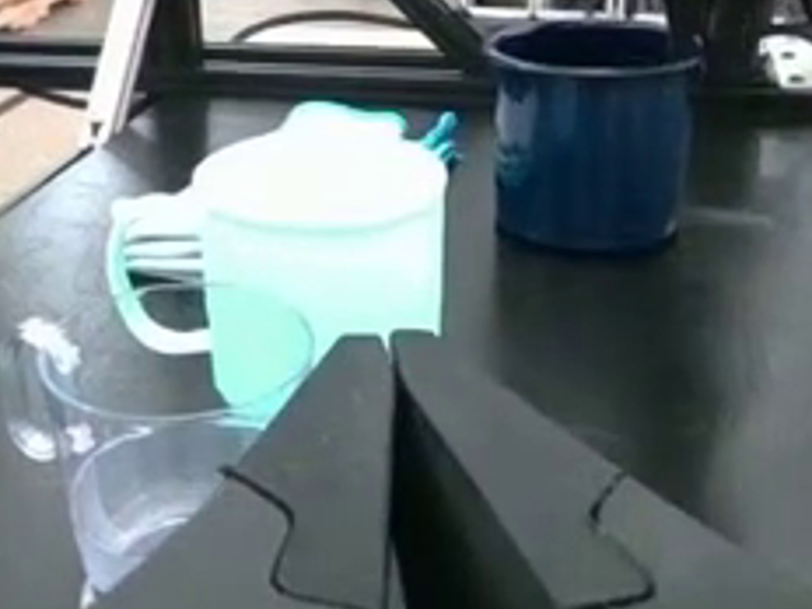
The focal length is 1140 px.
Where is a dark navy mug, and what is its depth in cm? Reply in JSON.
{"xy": [596, 75], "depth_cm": 49.6}
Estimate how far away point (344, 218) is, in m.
0.366
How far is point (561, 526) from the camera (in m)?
0.065
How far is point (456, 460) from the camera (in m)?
0.075
